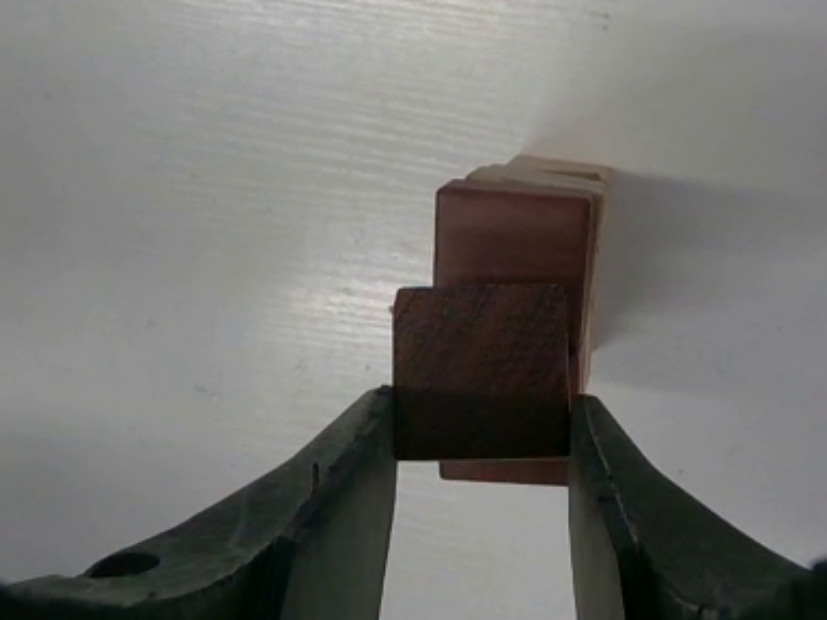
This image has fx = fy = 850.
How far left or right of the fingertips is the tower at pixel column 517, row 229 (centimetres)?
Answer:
Right: 0.6 centimeters
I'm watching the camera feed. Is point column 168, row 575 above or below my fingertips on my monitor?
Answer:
Below
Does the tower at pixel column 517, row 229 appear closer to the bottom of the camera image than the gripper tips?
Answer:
No
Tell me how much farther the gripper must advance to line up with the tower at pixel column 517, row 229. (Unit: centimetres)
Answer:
3.4 centimeters
